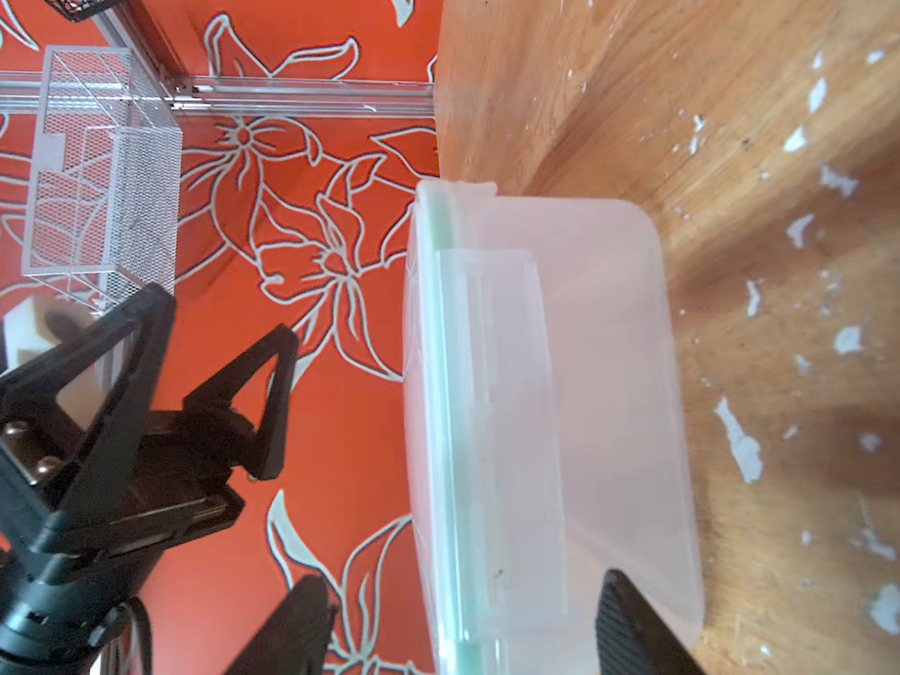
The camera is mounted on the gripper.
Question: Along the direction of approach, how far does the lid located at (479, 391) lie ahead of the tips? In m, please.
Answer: That'd be 0.035 m.

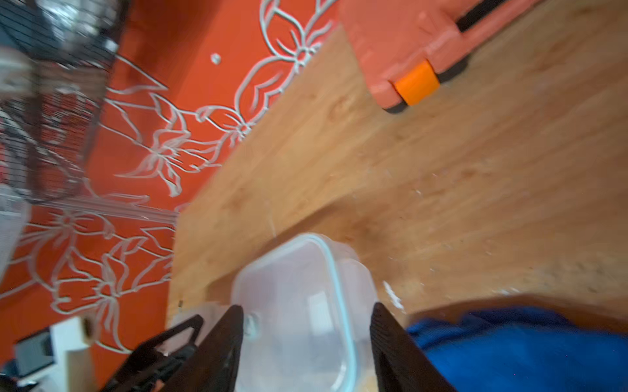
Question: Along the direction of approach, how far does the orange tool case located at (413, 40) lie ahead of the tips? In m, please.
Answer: That'd be 0.203 m.

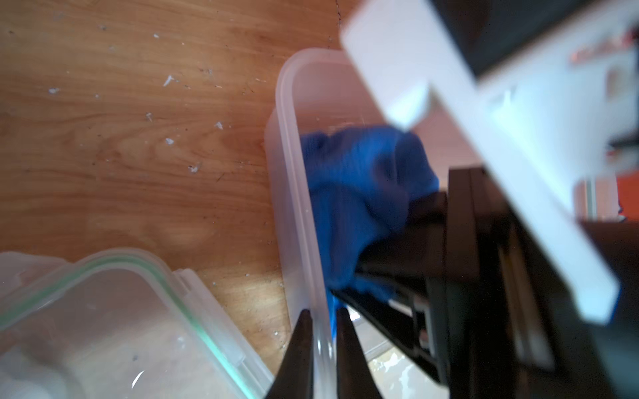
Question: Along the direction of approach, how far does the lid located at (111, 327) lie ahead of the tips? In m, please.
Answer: That'd be 0.005 m.

